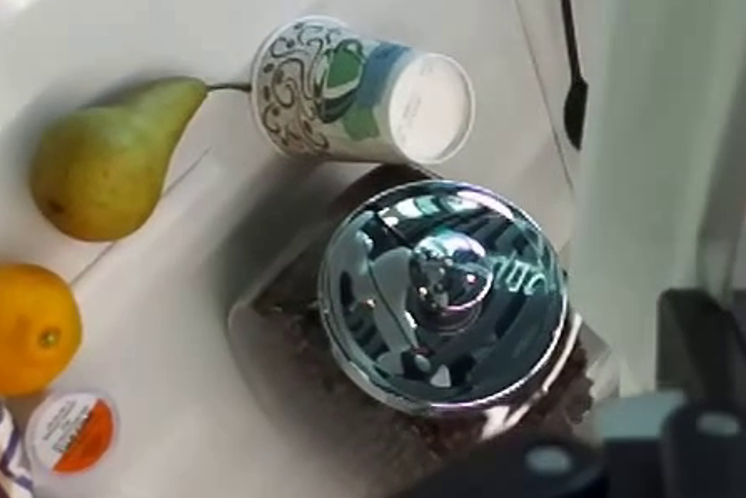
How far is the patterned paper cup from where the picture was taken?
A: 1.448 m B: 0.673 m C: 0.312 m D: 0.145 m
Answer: B
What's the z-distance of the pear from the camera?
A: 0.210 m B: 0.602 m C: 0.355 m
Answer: B
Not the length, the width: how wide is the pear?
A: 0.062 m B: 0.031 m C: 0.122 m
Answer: A
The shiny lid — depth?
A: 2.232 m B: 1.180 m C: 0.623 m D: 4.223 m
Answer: C
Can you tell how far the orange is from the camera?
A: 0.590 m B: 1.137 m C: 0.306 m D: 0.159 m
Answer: A
